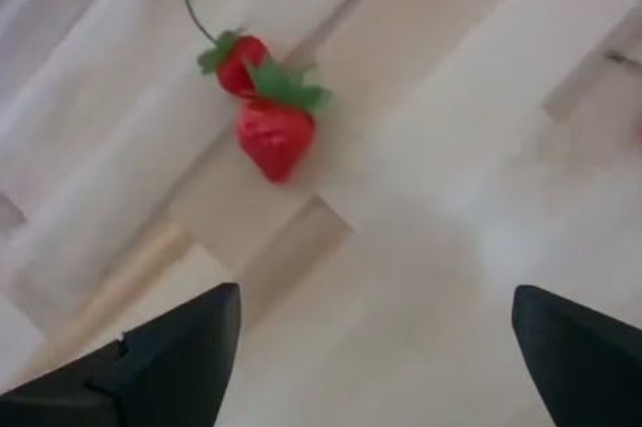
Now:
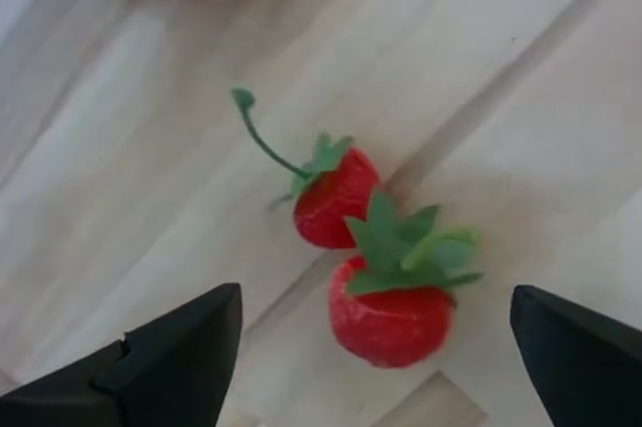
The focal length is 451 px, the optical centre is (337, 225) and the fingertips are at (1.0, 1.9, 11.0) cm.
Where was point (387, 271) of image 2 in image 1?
[268, 94]
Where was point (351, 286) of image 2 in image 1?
[249, 109]
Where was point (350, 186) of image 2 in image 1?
[249, 49]
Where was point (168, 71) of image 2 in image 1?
[145, 0]
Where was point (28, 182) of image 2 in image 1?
[55, 69]
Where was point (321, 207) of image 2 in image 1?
[231, 62]
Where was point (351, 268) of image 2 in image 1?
[250, 100]
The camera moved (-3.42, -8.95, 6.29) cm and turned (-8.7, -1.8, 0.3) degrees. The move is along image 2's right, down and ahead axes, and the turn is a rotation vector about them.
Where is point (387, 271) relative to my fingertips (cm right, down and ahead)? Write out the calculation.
Match in image 1: (268, 94)
Lens distortion: small
Corrected for the turn = (268, 94) rotated by (8.7, 1.8, -0.3) degrees = (278, 17)
Disparity in y = 17 - 271 = -254 px
Pixels from centre = 17 - 225 = -208 px
Depth = (focal length * move down - pixels from centre * move ahead) / disparity = (451 * (-8.95) - (-208) * 6.29) / (-254) = (-4036.45 - (-1308.32)) / (-254) = -2728.13 / (-254) = 10.7 cm
Right of the camera = (x - centre x) * depth / focal length = (387 - 337) * 10.7 / 451 = 1.2 cm
Down from the camera = (y - centre y) * depth / focal length = (271 - 225) * 10.7 / 451 = 1.1 cm
Offset = (right, down, depth) - fingertips = (1.2, 1.1, 10.7) - (1.0, 1.9, 11.0) = (0.2, -0.8, -0.3) cm
Between the fingers? yes
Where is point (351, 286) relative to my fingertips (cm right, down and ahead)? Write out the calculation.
Match in image 1: (249, 109)
Lens distortion: small
Corrected for the turn = (249, 109) rotated by (8.7, 1.8, -0.3) degrees = (259, 34)
Disparity in y = 34 - 286 = -252 px
Pixels from centre = 34 - 225 = -191 px
Depth = (focal length * move down - pixels from centre * move ahead) / disparity = (451 * (-8.95) - (-191) * 6.29) / (-252) = (-4036.45 - (-1201.39)) / (-252) = -2835.06 / (-252) = 11.3 cm
Right of the camera = (x - centre x) * depth / focal length = (351 - 337) * 11.3 / 451 = 0.4 cm
Down from the camera = (y - centre y) * depth / focal length = (286 - 225) * 11.3 / 451 = 1.5 cm
Offset = (right, down, depth) - fingertips = (0.4, 1.5, 11.3) - (1.0, 1.9, 11.0) = (-0.6, -0.4, 0.3) cm
Between the fingers? yes
